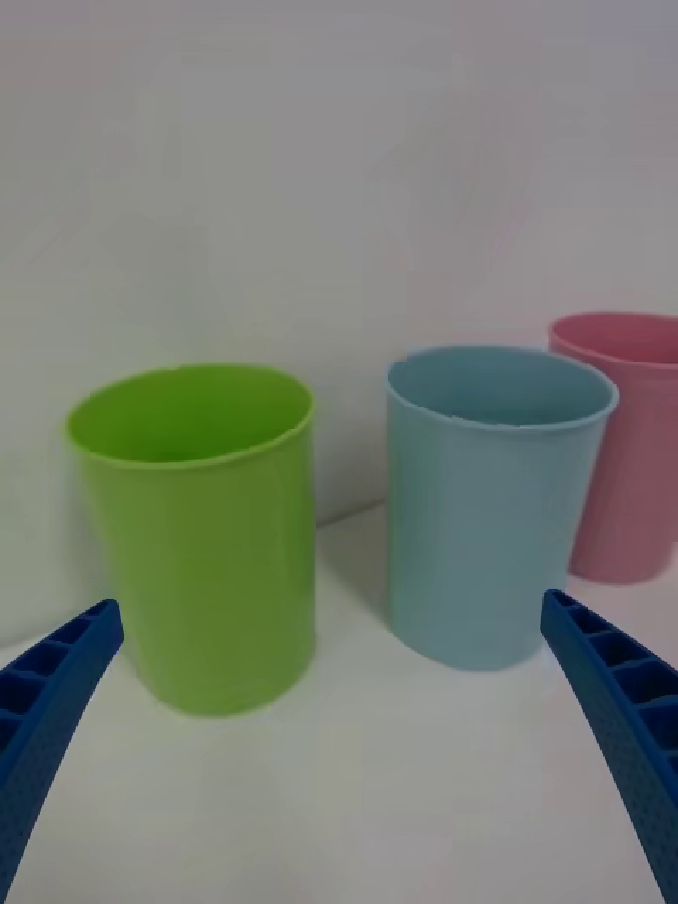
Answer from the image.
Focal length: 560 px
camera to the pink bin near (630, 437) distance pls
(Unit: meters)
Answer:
0.46
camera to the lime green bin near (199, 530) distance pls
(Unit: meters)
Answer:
0.33
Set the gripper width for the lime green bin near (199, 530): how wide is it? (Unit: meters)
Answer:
0.15
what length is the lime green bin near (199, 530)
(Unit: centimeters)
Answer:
26
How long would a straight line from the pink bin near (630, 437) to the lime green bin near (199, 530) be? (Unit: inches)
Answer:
14
